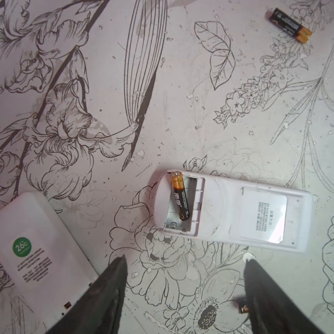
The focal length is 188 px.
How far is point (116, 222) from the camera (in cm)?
18.2
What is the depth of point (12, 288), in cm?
17.8
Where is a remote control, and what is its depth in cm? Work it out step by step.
Position in the image: (234, 211)
Edges: (153, 199), (310, 223)
Span in the image = √((310 - 153)² + (223 - 199)²) = 159 px
Physical span ≈ 14.8 cm
Depth = focal length × physical span / span in the image = 188 × 14.8 / 159 = 17.5 cm
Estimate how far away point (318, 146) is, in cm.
19.2
